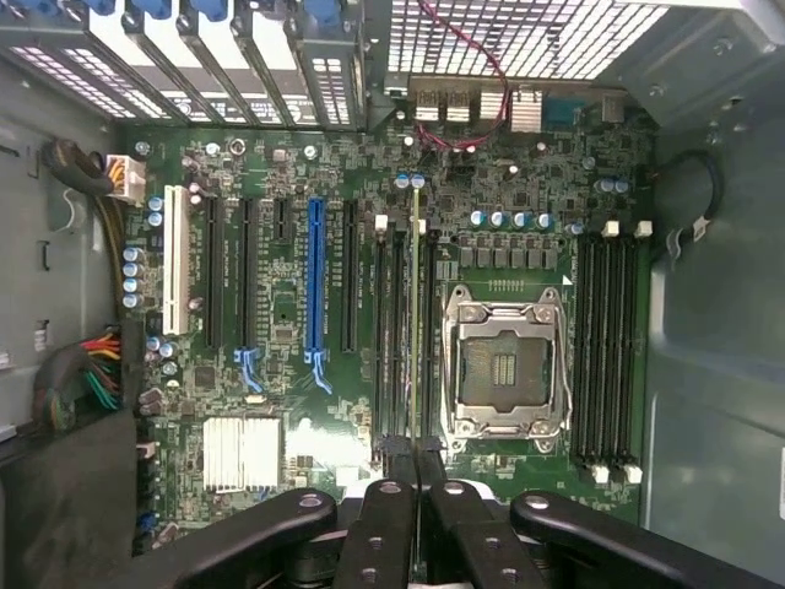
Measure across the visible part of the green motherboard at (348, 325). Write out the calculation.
Physical span ~ 30.5 cm
Edges: (147, 330), (645, 318)
Span in pixels = sqrt((645 - 147)**2 + (330 - 318)**2) = 498 px
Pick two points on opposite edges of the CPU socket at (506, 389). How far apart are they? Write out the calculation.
Physical span ~ 8.2 cm
Edges: (505, 437), (508, 304)
Span in pixels = sqrt((508 - 505)**2 + (437 - 304)**2) = 133 px
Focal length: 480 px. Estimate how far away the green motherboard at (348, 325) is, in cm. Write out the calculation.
Distance from the camera = focal length * physical span / span in pixels = 480 * 30.5 / 498 = 29.4 cm
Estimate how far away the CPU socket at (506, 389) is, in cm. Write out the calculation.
Distance from the camera = focal length * physical span / span in pixels = 480 * 8.2 / 133 = 29.6 cm
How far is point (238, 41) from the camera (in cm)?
18.7
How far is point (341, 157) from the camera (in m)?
0.292
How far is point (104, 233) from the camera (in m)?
0.280
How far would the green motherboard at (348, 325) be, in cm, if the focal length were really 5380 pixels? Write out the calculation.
Distance from the camera = focal length * physical span / span in pixels = 5380 * 30.5 / 498 = 329.5 cm
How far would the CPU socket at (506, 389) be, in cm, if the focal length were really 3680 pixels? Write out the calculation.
Distance from the camera = focal length * physical span / span in pixels = 3680 * 8.2 / 133 = 226.9 cm
